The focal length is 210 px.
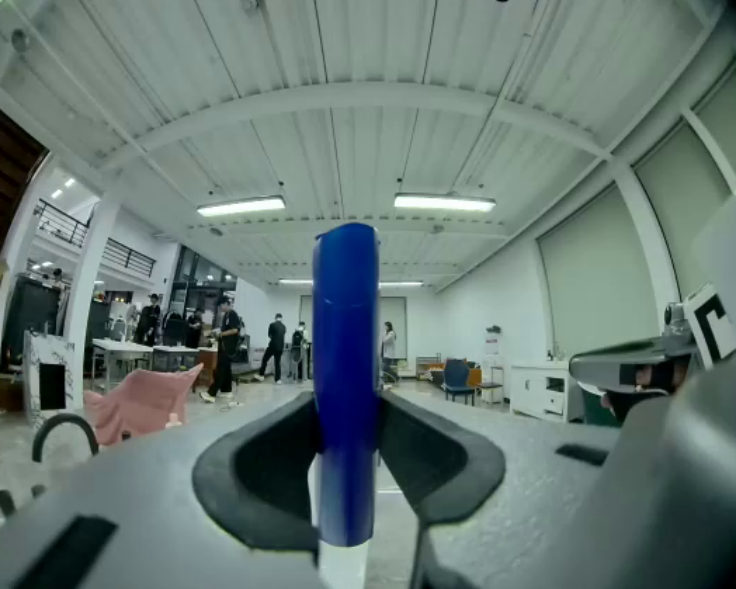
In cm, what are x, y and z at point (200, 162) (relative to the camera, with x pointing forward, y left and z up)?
(168.2, 183.3, 148.0)

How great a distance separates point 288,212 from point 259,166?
3.094 feet

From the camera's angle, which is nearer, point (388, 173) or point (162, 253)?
point (388, 173)

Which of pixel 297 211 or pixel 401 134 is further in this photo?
pixel 297 211

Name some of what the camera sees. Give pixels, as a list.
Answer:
- bottle (346, 381)

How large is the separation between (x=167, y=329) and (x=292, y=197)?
11.101 ft

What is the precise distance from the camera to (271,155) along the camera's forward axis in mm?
1800

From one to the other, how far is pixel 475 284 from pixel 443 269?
0.821 metres

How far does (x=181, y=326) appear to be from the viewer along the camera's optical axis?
10.062 ft

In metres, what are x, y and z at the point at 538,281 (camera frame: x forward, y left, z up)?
(2.921, -2.683, 0.174)

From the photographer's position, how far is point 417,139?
1.723 m

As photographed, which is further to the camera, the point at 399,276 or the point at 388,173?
the point at 399,276

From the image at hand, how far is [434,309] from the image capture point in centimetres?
584.4

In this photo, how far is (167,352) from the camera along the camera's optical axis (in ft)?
7.851

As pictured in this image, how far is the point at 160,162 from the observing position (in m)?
1.506

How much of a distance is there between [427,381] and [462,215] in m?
4.434

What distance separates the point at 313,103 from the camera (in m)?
1.173

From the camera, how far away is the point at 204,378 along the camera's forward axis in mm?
3394
